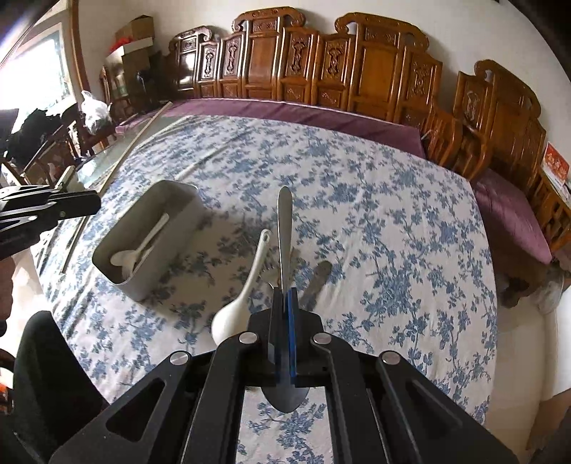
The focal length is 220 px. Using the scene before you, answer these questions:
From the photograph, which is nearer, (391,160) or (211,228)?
(211,228)

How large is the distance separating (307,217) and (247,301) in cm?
17.9

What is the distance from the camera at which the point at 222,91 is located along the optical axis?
1.258 m

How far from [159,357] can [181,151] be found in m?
0.536

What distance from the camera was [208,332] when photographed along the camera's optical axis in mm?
249

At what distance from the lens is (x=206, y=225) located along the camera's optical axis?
14.23 inches

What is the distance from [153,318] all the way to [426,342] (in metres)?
0.379

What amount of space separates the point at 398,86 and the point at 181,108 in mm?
1373

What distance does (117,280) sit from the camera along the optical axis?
28.2 cm

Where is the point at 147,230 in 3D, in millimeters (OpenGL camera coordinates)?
(-256, 19, -354)

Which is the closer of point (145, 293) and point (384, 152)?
point (145, 293)

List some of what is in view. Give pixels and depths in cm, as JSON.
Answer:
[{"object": "table", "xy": [392, 213], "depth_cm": 37.5}, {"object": "metal spoon", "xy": [284, 228], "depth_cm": 15.1}]

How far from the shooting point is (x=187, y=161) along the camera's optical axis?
50.2 cm

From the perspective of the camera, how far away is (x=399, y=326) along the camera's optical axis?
9.78 inches

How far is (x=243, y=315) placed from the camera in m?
0.241

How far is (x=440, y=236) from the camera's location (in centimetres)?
34.0

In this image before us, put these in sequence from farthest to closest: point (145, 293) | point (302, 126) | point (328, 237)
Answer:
point (302, 126)
point (328, 237)
point (145, 293)

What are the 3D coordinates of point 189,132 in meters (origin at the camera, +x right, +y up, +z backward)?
(-0.320, 0.367, -0.628)
